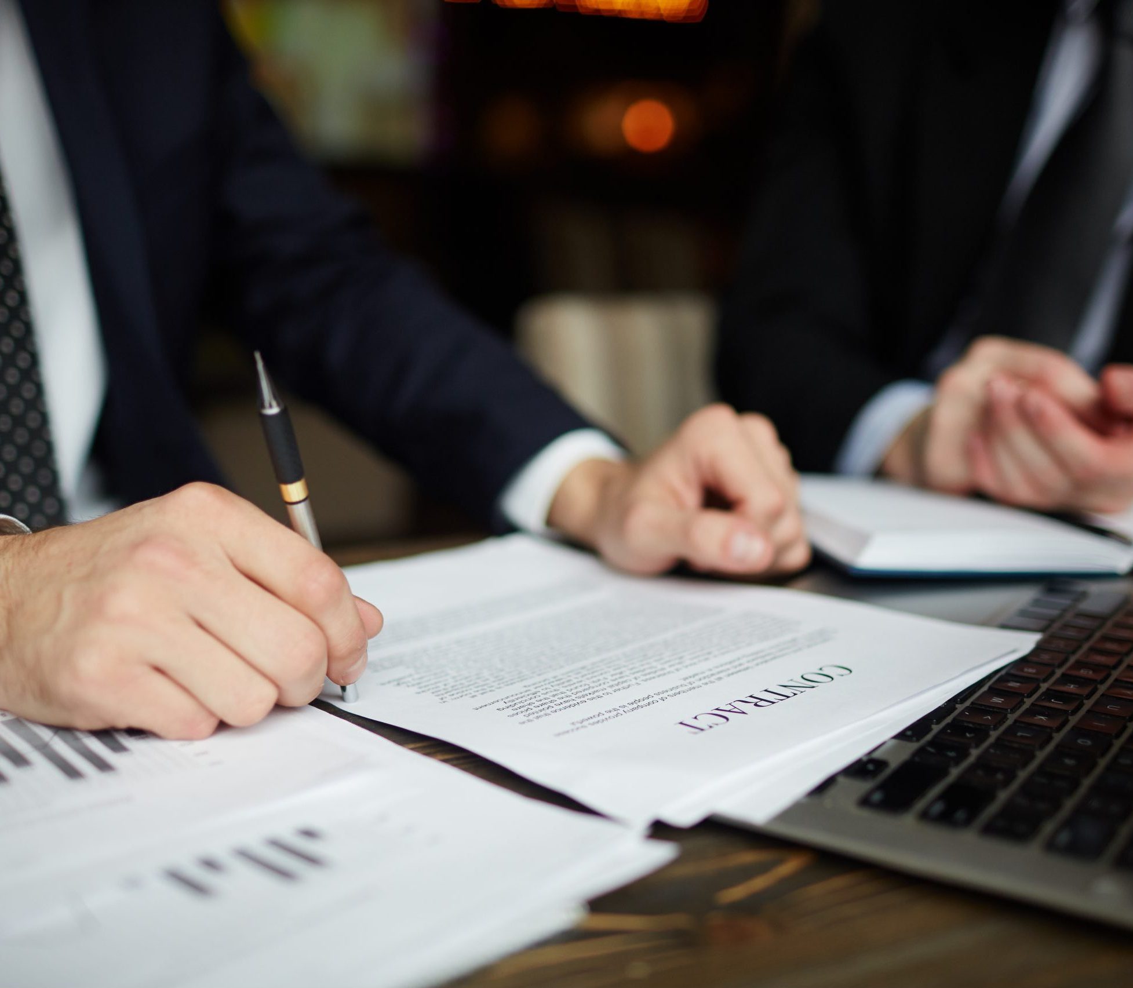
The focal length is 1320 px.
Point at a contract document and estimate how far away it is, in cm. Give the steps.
Location: (642, 672)
Edges: (371, 655), (1028, 649)
Apparent size = √((1028 − 371)² + (655 − 649)²) = 657 px
Real size ≈ 25.0 cm
Distance from the camera = focal length × real size / apparent size = 1320 × 25.0 / 657 = 50.2 cm
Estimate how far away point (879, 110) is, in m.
1.12
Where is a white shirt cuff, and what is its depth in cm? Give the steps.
Location: (552, 476)
Edges: (506, 518), (602, 431)
Apparent size = √((602 − 506)² + (518 − 431)²) = 130 px
Real size ≈ 7.3 cm
Distance from the camera = focal length × real size / apparent size = 1320 × 7.3 / 130 = 74.1 cm
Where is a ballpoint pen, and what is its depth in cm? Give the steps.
Location: (289, 473)
Edges: (255, 354), (353, 700)
Apparent size = √((353 − 255)² + (700 − 354)²) = 360 px
Real size ≈ 13.3 cm
Distance from the camera = focal length × real size / apparent size = 1320 × 13.3 / 360 = 48.8 cm
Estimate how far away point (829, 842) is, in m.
0.38
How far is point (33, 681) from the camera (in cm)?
44.2
